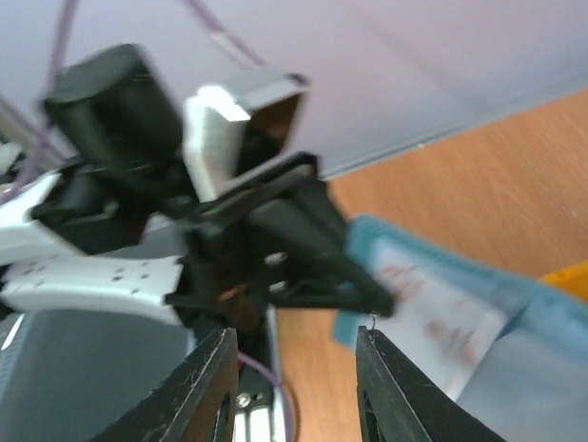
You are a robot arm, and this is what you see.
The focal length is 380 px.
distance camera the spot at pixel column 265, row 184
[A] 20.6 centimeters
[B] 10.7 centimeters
[A] 20.6 centimeters
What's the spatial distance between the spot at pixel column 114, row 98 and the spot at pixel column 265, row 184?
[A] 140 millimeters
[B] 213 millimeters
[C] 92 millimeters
[C] 92 millimeters
